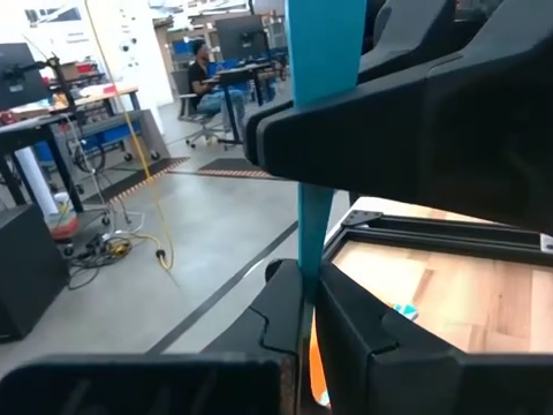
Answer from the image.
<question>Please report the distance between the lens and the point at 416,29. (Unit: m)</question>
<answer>0.106 m</answer>
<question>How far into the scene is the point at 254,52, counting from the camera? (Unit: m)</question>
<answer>4.193 m</answer>
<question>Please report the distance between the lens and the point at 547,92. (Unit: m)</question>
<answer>0.082 m</answer>
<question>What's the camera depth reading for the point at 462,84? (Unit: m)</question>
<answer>0.079 m</answer>
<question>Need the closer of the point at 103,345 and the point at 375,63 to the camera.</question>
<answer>the point at 375,63</answer>
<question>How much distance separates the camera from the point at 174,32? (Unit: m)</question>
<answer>5.569 m</answer>
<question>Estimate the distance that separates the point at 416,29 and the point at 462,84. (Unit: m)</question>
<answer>0.037 m</answer>
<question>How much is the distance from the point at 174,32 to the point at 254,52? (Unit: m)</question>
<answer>2.068 m</answer>
